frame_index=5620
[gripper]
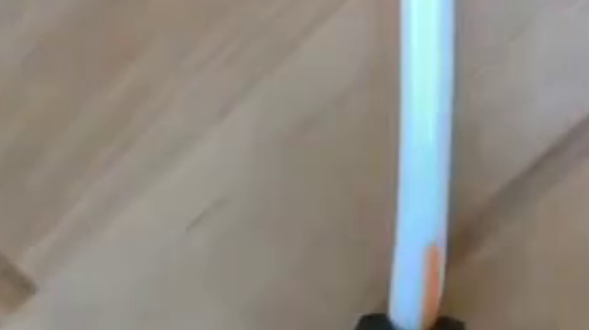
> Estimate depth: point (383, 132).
Approx. 4.2 inches
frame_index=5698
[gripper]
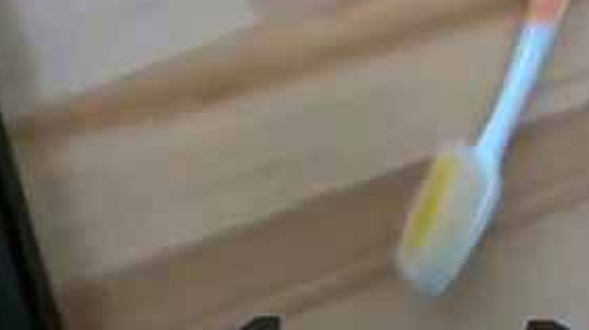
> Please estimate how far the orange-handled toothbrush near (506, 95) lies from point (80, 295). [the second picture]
Approx. 4.3 inches
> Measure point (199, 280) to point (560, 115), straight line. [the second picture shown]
Approx. 3.6 inches
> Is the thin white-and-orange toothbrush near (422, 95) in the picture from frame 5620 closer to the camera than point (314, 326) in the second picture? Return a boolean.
True
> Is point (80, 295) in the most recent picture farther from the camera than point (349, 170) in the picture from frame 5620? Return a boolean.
True
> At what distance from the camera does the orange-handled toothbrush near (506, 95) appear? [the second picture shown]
Approx. 6.1 inches
